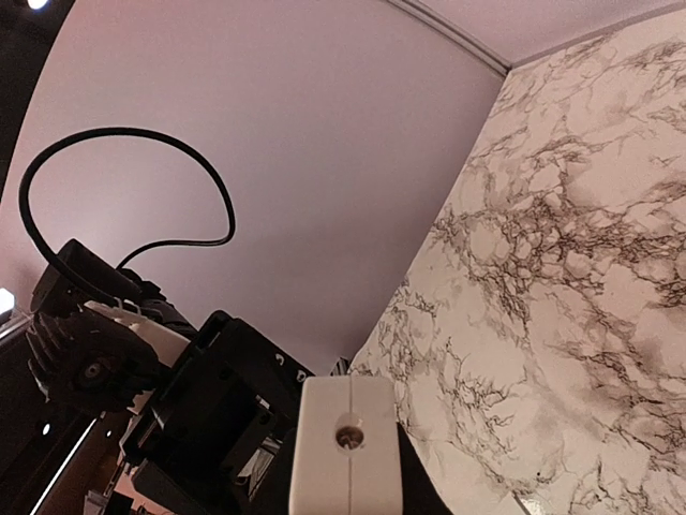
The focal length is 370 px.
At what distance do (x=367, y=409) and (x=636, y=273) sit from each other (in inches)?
11.11

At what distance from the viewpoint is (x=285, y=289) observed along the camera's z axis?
73.4 centimetres

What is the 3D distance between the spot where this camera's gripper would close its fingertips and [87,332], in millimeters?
98

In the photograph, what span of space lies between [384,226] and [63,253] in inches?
23.61

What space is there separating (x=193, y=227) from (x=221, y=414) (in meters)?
0.579

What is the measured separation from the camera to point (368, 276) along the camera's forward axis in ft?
2.423

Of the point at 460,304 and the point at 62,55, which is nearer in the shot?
the point at 460,304

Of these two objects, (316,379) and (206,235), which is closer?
(316,379)

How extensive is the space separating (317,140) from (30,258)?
2.397 ft

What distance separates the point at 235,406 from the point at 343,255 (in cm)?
55.6

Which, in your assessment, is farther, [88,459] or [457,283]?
[88,459]

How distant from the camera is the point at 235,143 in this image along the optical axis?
670 millimetres

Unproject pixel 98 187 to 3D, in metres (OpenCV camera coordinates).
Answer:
(-0.497, -0.141, 0.658)

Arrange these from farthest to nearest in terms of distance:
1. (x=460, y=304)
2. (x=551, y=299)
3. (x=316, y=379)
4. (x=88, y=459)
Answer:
(x=88, y=459)
(x=460, y=304)
(x=551, y=299)
(x=316, y=379)

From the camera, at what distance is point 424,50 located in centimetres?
66.1

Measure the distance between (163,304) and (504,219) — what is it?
0.413m

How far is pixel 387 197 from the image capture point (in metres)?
0.711

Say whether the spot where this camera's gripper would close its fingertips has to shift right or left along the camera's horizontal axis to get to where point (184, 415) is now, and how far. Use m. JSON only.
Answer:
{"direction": "left", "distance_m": 0.076}

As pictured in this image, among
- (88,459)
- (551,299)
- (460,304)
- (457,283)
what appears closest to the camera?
(551,299)

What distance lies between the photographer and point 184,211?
2.251 feet

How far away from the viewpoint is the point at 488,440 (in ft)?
0.978

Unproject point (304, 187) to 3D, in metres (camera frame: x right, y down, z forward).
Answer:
(-0.057, -0.129, 0.696)

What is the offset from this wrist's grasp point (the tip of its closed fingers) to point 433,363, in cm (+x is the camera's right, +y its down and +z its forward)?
(12.7, 9.0, 36.3)

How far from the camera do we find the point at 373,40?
25.57 inches

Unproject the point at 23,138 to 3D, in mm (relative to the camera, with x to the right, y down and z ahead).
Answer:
(-721, -268, 613)

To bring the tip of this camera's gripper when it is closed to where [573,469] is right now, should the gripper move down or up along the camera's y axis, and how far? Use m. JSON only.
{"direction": "down", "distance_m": 0.106}

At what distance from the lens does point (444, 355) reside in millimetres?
444
